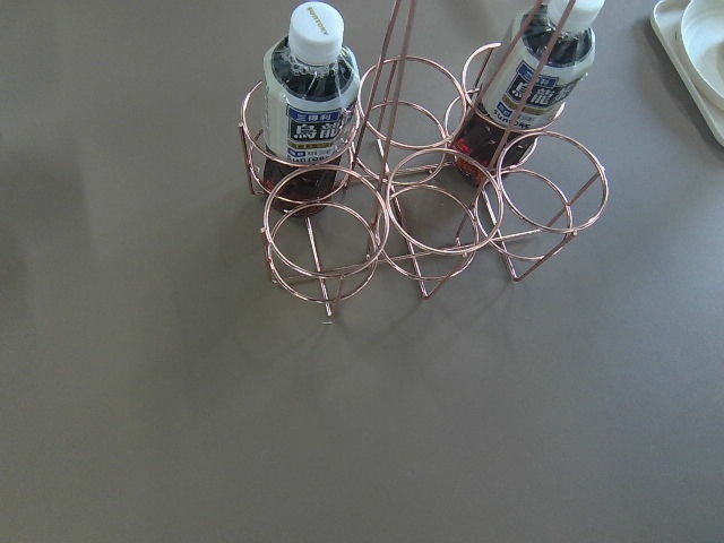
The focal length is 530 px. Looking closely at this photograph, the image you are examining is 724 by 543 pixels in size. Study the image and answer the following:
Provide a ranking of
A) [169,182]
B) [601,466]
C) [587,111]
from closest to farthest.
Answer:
1. [601,466]
2. [169,182]
3. [587,111]

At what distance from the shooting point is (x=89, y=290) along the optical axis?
440mm

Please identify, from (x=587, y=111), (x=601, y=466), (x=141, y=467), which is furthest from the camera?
(x=587, y=111)

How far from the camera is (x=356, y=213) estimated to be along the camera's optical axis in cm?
49.2

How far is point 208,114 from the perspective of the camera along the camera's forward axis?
51.3 centimetres

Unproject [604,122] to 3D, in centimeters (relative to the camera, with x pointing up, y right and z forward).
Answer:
(16.4, 26.1, 56.7)

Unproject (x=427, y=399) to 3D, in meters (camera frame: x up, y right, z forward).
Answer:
(-0.105, 0.054, 0.440)

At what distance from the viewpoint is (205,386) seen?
42.4cm

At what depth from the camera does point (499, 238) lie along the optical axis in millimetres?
498

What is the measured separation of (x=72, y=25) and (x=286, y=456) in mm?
476

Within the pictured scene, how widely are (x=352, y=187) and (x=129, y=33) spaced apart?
28.2 cm

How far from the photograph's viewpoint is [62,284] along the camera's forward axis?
439 mm

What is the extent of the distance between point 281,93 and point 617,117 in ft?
1.37

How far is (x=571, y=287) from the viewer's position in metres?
0.49

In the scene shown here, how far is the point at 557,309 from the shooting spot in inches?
19.02

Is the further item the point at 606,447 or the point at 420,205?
the point at 420,205

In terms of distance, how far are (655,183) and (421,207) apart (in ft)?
0.83

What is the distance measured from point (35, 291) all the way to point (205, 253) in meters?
0.14

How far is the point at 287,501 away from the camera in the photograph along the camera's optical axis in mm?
401

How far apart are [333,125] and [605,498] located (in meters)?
0.36

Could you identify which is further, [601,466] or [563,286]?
[563,286]

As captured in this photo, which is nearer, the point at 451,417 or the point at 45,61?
the point at 451,417

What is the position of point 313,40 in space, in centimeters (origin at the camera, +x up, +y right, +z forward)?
(12.8, -2.7, 28.8)
